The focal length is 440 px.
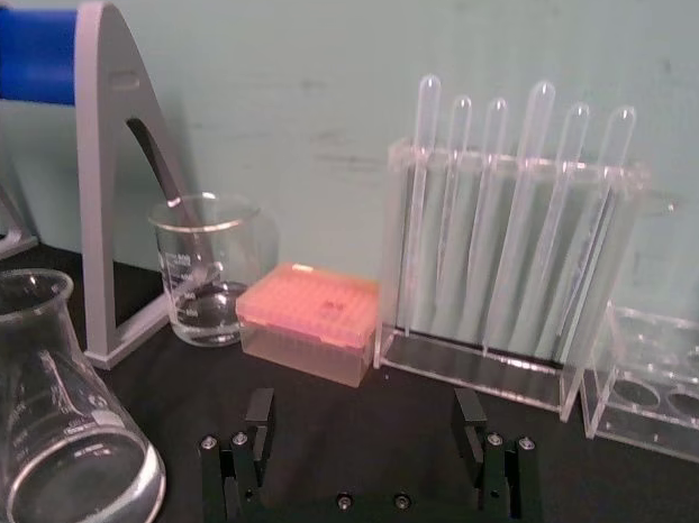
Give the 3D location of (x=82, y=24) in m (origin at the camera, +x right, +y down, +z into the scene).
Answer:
(-0.187, -0.167, 0.305)

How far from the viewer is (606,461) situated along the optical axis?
0.30 metres

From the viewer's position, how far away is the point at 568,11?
285mm

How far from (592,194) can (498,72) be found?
112 millimetres

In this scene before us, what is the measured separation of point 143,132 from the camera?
36.7 centimetres

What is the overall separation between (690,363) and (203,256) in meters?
0.36

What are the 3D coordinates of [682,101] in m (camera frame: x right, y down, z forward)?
(0.214, -0.103, 0.285)

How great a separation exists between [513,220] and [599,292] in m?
0.08

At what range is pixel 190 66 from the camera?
40.0cm

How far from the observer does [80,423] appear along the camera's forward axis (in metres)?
0.22

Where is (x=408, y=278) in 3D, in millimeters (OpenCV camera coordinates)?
(54, 16, 406)

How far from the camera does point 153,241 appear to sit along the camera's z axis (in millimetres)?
507

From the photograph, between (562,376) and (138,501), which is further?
(562,376)

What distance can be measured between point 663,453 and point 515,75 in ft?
0.92

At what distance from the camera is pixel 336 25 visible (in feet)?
1.12

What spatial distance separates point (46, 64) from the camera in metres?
0.33

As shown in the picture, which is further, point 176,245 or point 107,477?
point 176,245

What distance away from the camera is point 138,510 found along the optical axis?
0.24m

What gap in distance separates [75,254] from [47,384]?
16.55 inches

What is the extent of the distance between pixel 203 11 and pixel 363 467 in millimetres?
383

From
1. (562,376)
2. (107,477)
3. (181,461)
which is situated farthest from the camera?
(562,376)

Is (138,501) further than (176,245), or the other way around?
(176,245)

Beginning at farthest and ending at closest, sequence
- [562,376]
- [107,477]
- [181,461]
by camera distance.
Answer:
[562,376], [181,461], [107,477]
